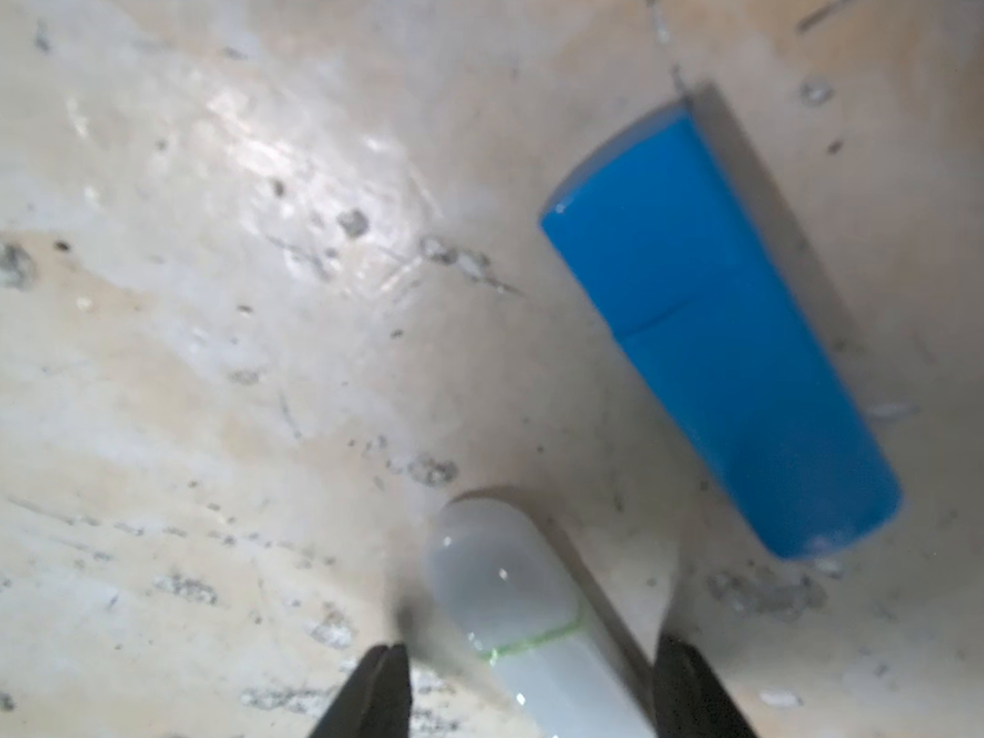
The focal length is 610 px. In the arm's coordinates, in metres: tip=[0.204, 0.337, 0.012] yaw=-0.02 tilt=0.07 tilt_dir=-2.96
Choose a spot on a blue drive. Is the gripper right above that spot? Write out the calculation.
Blue drive: pixel (695, 331)
Going straight down, the gripper lands at: (507, 686)
Offset right in the image ≈ 0.019 m
Offset up in the image ≈ 0.060 m
Image right, in the arm's axes = (cos(yaw), sin(yaw)) = (cos(-0.02), sin(-0.02)) = (1.000, -0.020)
Image up, in the arm's axes = (-sin(yaw), cos(yaw)) = (0.020, 1.000)
Move = offset right · image right + offset up · image up = 0.019 · (1.000, -0.020) + 0.060 · (0.020, 1.000) = (0.020, 0.060) m
Target = tip + move = (0.204, 0.337) + (0.020, 0.060) = (0.224, 0.397) m
Distance to move = √(0.020² + 0.060²) = 0.063 m
Lined up (within 0.02 m)? 0.063 ≥ 0.02, so no
